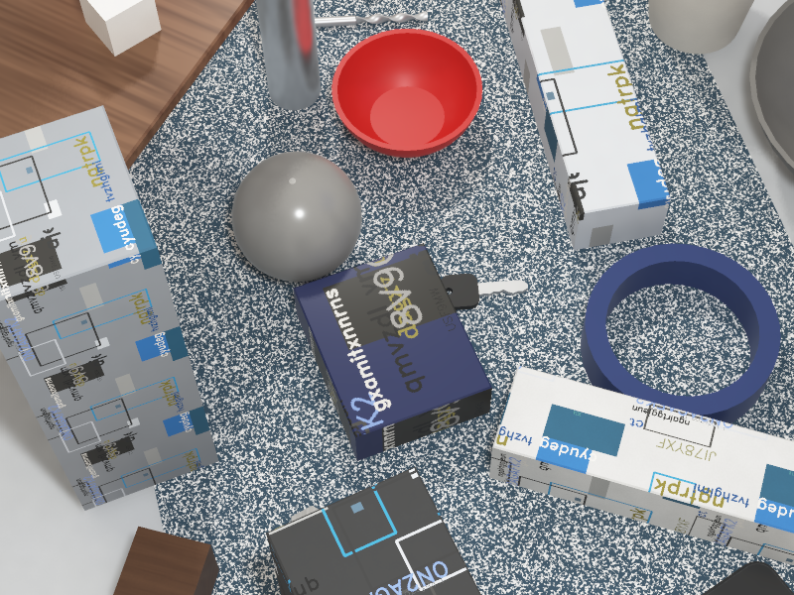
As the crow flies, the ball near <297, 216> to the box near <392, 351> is 8.1 centimeters.
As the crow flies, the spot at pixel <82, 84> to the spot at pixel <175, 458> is 18.2 centimeters.
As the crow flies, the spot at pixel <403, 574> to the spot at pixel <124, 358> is 14.6 centimeters.
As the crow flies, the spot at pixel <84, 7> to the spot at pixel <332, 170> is 15.1 centimeters.
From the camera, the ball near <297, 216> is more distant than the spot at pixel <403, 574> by 14.7 centimeters.
